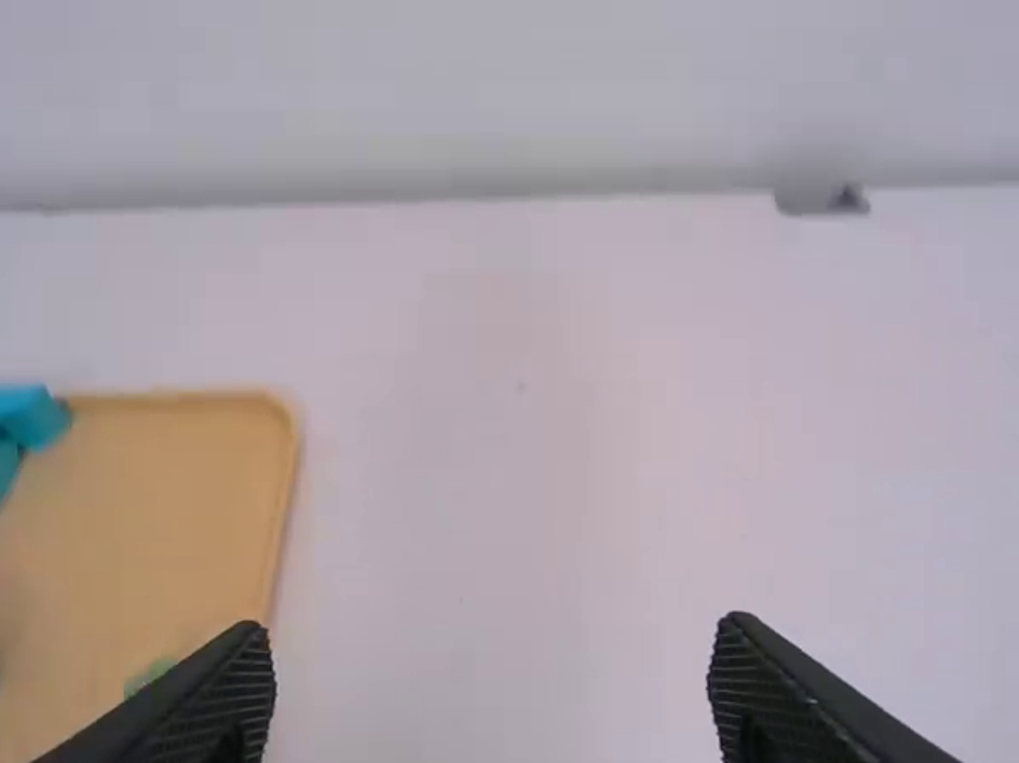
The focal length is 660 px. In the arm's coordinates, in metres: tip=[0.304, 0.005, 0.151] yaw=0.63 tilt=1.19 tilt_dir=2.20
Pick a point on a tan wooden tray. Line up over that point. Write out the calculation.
Tan wooden tray: at (131, 543)
Going straight down, the gripper lands: below the picture
Gap right in the picture ≈ -0.174 m
Gap up in the picture ≈ 0.126 m
Picture right, in the arm's axes = (cos(yaw), sin(yaw)) = (cos(0.63), sin(0.63)) = (0.808, 0.589)
Picture up, in the arm's axes = (-sin(yaw), cos(yaw)) = (-0.589, 0.808)
Move = gap right × picture right + gap up × picture up = -0.174 × (0.808, 0.589) + 0.126 × (-0.589, 0.808) = (-0.215, -0.001) m
Goal = tip + move = (0.304, 0.005) + (-0.215, -0.001) = (0.089, 0.004) m
Length of the move = √((-0.215)² + (-0.001)²) = 0.215 m
Lined up to begin with (within 0.02 m)? 0.215 ≥ 0.02, so no
